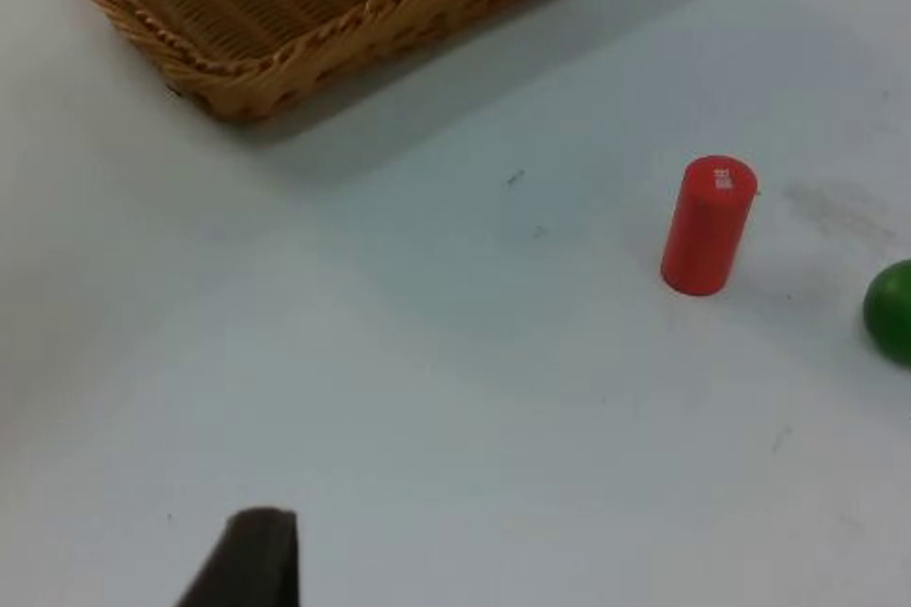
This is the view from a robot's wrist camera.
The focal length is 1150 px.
- How broad is the cylinder located at (x=708, y=224) in centimetres?
- Around 2.8 cm
- Give me the longest visible dimension of the cylinder located at (x=708, y=224). Give it in centimetres.
- Around 6.6 cm
- Tell me the distance from the camera to the cylinder located at (x=708, y=224). Give it in centimetres.
- Around 48.1 cm
